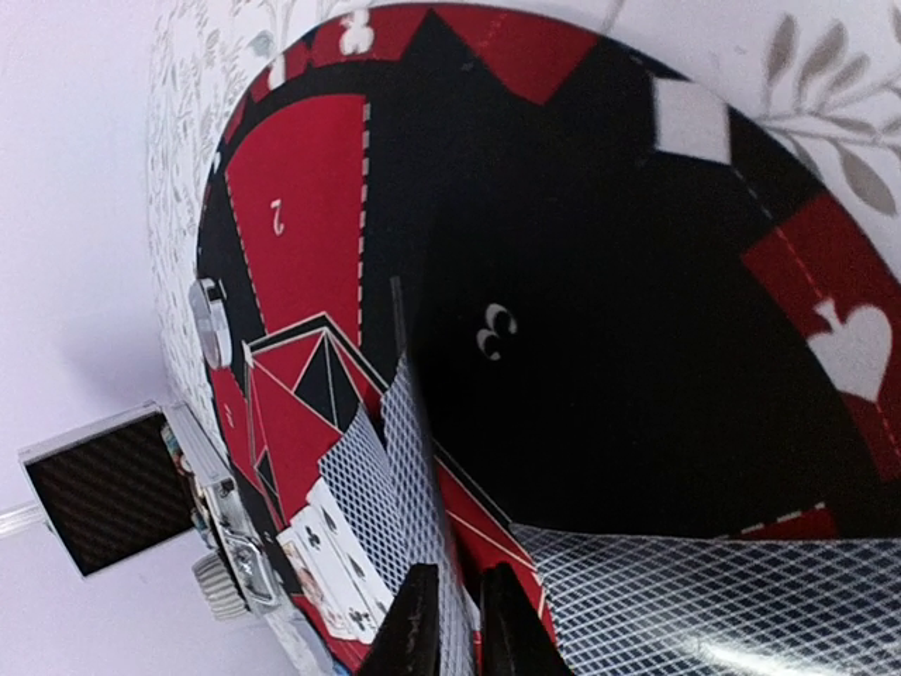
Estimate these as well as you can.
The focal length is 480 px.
What is the fingertip distance to the face-up card at (335, 623)? No need to be exact. Tell me briefly.
My estimate: 24 cm.
